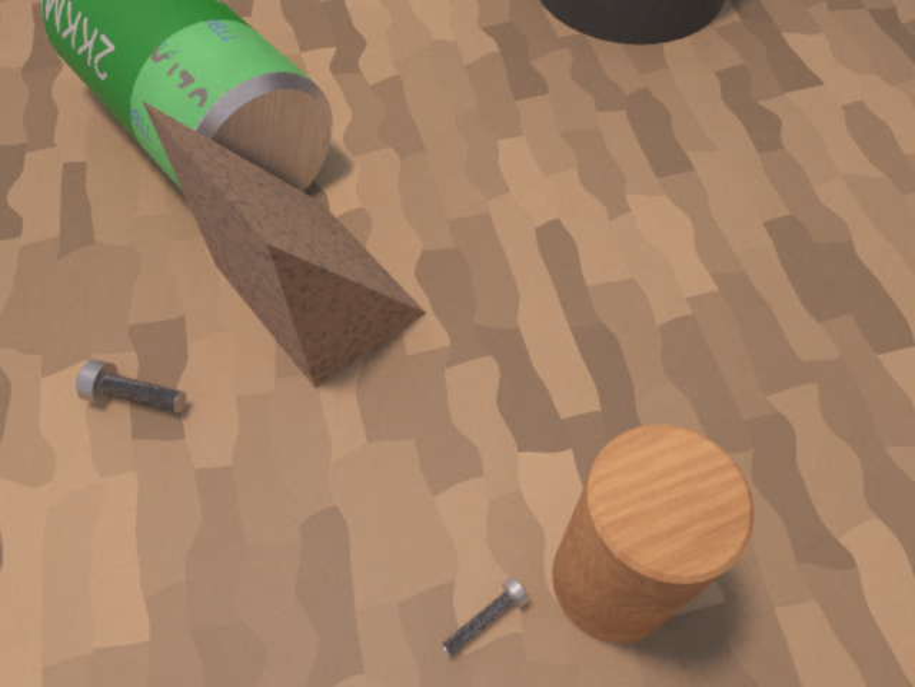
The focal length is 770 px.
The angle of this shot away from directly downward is 31 degrees.
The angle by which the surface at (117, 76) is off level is 56 degrees.
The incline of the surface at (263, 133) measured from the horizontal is 90 degrees.
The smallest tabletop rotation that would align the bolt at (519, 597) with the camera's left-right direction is 38 degrees.
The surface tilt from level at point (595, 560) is 90 degrees.
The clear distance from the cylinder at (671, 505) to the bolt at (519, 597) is 9 mm.
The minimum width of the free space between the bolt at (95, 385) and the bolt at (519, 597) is 121 mm.
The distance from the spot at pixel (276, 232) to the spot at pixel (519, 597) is 133 mm.
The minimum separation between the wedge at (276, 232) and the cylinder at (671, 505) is 99 mm.
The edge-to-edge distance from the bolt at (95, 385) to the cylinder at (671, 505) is 139 mm.
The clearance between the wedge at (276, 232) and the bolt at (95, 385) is 38 mm.
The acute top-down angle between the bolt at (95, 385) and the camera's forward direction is 76 degrees.
